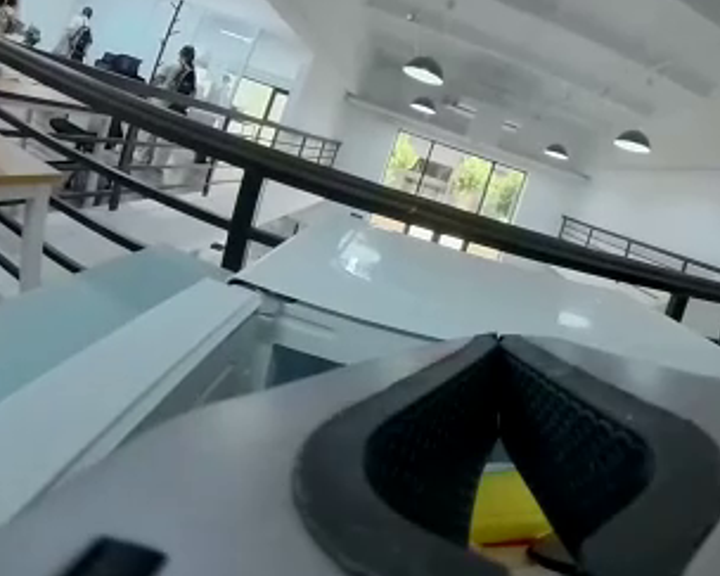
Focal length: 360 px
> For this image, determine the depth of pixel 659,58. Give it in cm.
The depth is 291.1 cm.
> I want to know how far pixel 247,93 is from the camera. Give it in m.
It's about 5.014 m away.
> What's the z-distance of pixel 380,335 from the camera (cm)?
The camera is 20.7 cm from pixel 380,335.
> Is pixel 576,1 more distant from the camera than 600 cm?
No
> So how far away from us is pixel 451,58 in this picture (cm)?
Pixel 451,58 sits about 491.2 cm away.
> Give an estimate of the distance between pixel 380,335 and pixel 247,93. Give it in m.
Somewhere around 5.826 m.
